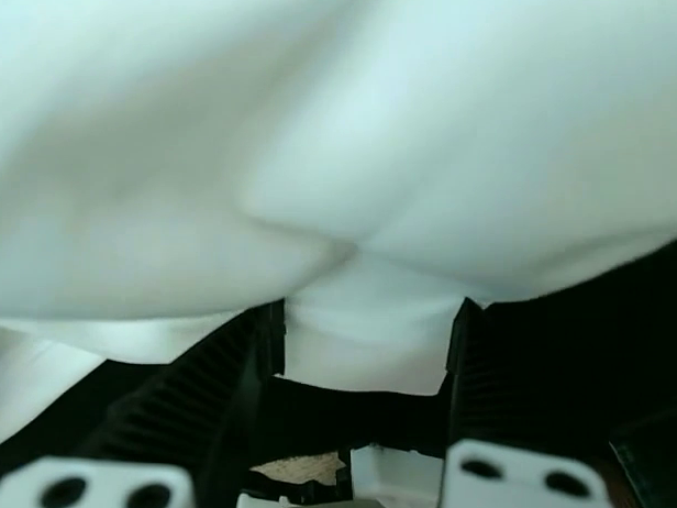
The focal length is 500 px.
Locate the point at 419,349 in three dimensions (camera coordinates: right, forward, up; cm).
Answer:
(2.5, 15.9, -3.0)

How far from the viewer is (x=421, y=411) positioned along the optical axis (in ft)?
0.518

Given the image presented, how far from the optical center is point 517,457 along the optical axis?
0.093m

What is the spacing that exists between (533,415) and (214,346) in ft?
0.245

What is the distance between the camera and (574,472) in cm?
9.1

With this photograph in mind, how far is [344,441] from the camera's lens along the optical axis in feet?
0.530

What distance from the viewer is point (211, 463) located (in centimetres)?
9.7

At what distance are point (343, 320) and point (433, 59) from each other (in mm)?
79

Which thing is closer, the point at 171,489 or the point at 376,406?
the point at 171,489

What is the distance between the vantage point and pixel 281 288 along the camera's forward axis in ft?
0.477

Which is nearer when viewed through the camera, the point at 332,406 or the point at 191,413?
the point at 191,413

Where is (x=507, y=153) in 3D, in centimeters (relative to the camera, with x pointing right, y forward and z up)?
(4.0, 12.1, 2.4)

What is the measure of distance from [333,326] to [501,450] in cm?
6.9

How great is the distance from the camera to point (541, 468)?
3.59 inches

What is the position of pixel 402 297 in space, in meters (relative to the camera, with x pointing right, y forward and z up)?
(0.019, 0.148, -0.013)

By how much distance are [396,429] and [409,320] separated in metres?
0.036

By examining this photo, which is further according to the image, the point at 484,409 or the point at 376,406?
the point at 376,406

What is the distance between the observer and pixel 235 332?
0.133 m

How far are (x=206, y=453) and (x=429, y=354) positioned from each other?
83 mm

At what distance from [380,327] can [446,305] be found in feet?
0.069

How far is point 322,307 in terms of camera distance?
15.1cm
